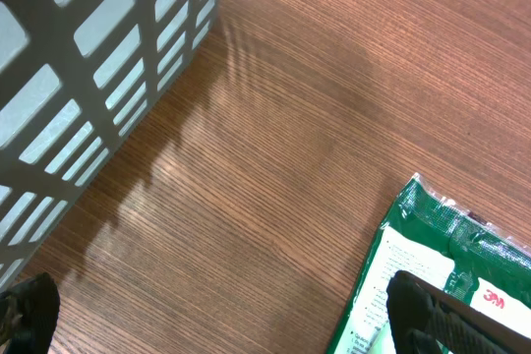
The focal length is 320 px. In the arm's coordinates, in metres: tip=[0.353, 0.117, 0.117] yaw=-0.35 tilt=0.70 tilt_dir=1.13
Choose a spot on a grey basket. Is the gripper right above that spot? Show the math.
Grey basket: pixel (70, 60)
Spot straight below the gripper: (208, 271)
Error right in the image ≈ -0.050 m
Error up in the image ≈ 0.069 m
Image right, in the arm's axes = (cos(yaw), sin(yaw)) = (cos(-0.35), sin(-0.35)) = (0.939, -0.343)
Image up, in the arm's axes = (-sin(yaw), cos(yaw)) = (0.343, 0.939)
Move = error right · image right + error up · image up = -0.050 · (0.939, -0.343) + 0.069 · (0.343, 0.939) = (-0.023, 0.082) m
Goal = tip + move = (0.353, 0.117) + (-0.023, 0.082) = (0.330, 0.199) m
Distance to move = √((-0.023)² + 0.082²) = 0.085 m
Lined up (within 0.02 m)? 0.085 ≥ 0.02, so no
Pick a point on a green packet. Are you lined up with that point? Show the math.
Green packet: pixel (435, 241)
Spot straight below the gripper: (208, 271)
Error right in the image ≈ 0.164 m
Error up in the image ≈ 0.024 m
Image right, in the arm's axes = (cos(yaw), sin(yaw)) = (cos(-0.35), sin(-0.35)) = (0.939, -0.343)
Image up, in the arm's axes = (-sin(yaw), cos(yaw)) = (0.343, 0.939)
Move = error right · image right + error up · image up = 0.164 · (0.939, -0.343) + 0.024 · (0.343, 0.939) = (0.162, -0.034) m
Goal = tip + move = (0.353, 0.117) + (0.162, -0.034) = (0.515, 0.083) m
Distance to move = √(0.162² + (-0.034)²) = 0.166 m
Lined up (within 0.02 m)? 0.166 ≥ 0.02, so no
